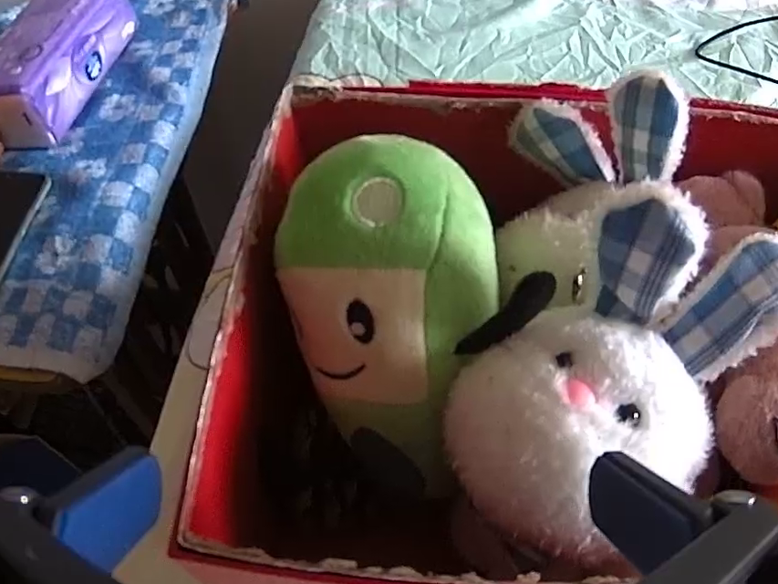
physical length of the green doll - 103mm
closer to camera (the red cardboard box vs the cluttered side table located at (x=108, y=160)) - the red cardboard box
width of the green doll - 65mm
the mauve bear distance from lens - 181mm
